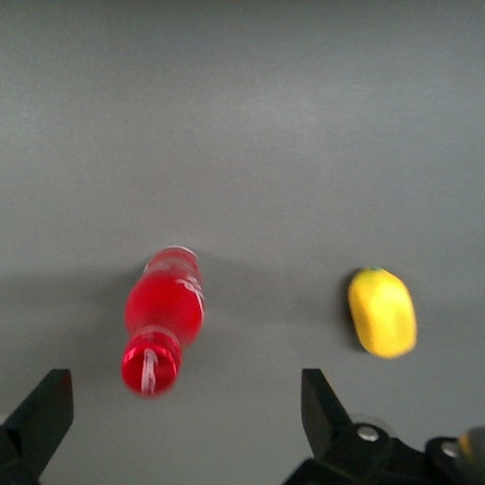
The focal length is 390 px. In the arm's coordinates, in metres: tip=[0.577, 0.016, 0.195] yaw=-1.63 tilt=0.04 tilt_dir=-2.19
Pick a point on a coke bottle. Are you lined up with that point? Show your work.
Coke bottle: pixel (164, 316)
Where the gripper would land: (186, 318)
Error right in the picture: about -0.012 m
Error up in the picture: about 0.004 m
Picture right, in the arm's axes = (cos(yaw), sin(yaw)) = (cos(-1.63), sin(-1.63)) = (-0.059, -0.998)
Picture up, in the arm's axes = (-sin(yaw), cos(yaw)) = (0.998, -0.059)
Move = error right * picture right + error up * picture up = -0.012 * (-0.059, -0.998) + 0.004 * (0.998, -0.059) = (0.005, 0.012) m
New position = tip + move = (0.577, 0.016) + (0.005, 0.012) = (0.582, 0.028) m
Length of the move = sqrt(0.005^2 + 0.012^2) = 0.013 m
Lined up (within 0.02 m)? 0.013 < 0.02, so yes
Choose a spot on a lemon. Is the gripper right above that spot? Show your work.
Lemon: pixel (382, 312)
Where the gripper would land: (186, 318)
Error right in the picture: about 0.163 m
Error up in the picture: about -0.034 m
Picture right, in the arm's axes = (cos(yaw), sin(yaw)) = (cos(-1.63), sin(-1.63)) = (-0.059, -0.998)
Picture up, in the arm's axes = (-sin(yaw), cos(yaw)) = (0.998, -0.059)
Move = error right * picture right + error up * picture up = 0.163 * (-0.059, -0.998) + (-0.034) * (0.998, -0.059) = (-0.044, -0.161) m
New position = tip + move = (0.577, 0.016) + (-0.044, -0.161) = (0.533, -0.145) m
Length of the move = sqrt((-0.044)^2 + (-0.161)^2) = 0.167 m
Lined up (within 0.02 m)? 0.167 >= 0.02, so no
